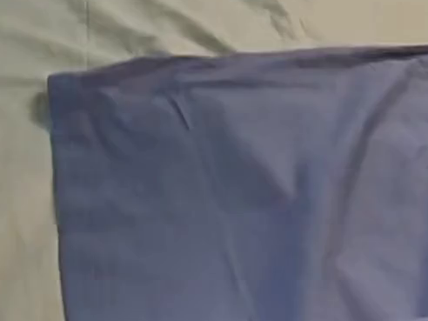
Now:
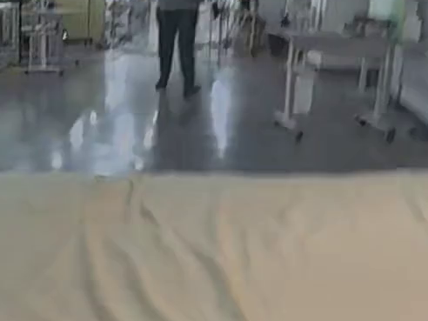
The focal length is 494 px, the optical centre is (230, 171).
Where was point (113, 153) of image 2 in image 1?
out of view
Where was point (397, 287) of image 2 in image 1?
out of view
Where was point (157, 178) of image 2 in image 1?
out of view
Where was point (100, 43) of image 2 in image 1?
out of view
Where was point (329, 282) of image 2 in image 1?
out of view
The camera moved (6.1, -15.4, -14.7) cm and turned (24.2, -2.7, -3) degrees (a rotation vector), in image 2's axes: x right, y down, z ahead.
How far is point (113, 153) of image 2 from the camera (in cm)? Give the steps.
Same point in image 1: out of view, so can't triangulate
Depth by eye ~ 292.5 cm
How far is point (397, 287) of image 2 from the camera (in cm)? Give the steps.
Same point in image 1: out of view, so can't triangulate
Depth by eye ~ 75.9 cm
